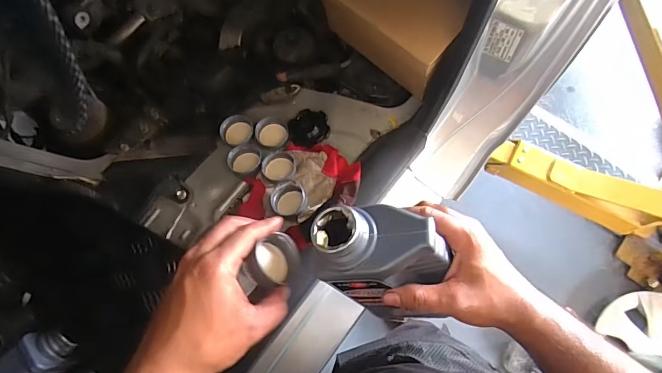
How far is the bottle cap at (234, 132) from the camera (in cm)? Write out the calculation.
Opposite edges: (219, 130), (253, 130)
Real size ≈ 5.3 cm
Size in the image = 253 - 219 = 34 px
Focal length ≈ 400 px
Depth = focal length * real size / size in the image = 400 * 5.3 / 34 = 62.4 cm
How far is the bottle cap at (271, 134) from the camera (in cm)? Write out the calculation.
Opposite edges: (254, 133), (288, 133)
Real size ≈ 5.2 cm
Size in the image = 288 - 254 = 34 px
Depth = focal length * real size / size in the image = 400 * 5.2 / 34 = 61.2 cm
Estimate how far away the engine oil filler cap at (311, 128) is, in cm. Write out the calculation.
Opposite edges: (287, 128), (330, 128)
Real size ≈ 6.5 cm
Size in the image = 330 - 287 = 43 px
Depth = focal length * real size / size in the image = 400 * 6.5 / 43 = 60.5 cm
